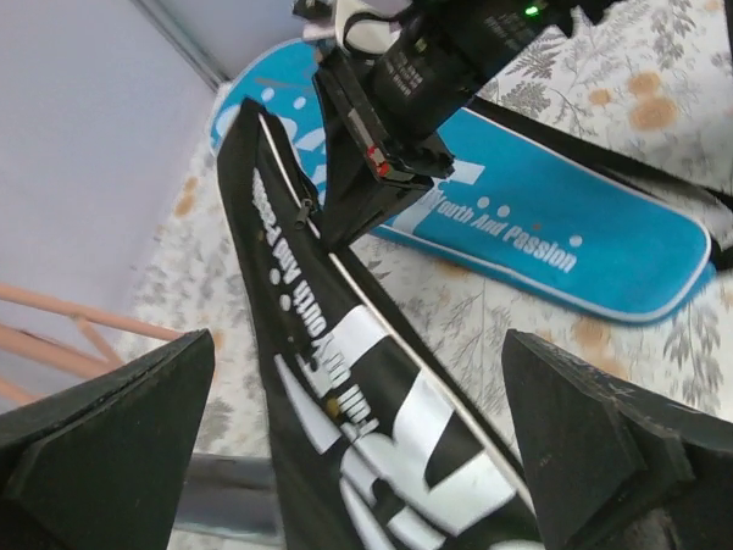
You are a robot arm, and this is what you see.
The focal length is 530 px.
In camera coordinates, the spot at pixel (545, 539) has a depth of eleven centimetres.
The spot at pixel (515, 496) appears at a camera distance of twenty-nine centimetres.
The scene depth at the spot at pixel (142, 182) is seventy-seven centimetres.
Measured from the camera, the spot at pixel (325, 85) is thirty-three centimetres away.
The estimated distance from the spot at pixel (325, 85) to the spot at pixel (142, 182) is fifty-three centimetres.
The spot at pixel (99, 238) is at a depth of seventy-one centimetres.
The estimated depth of the spot at pixel (509, 503) from the camera is twenty-nine centimetres.
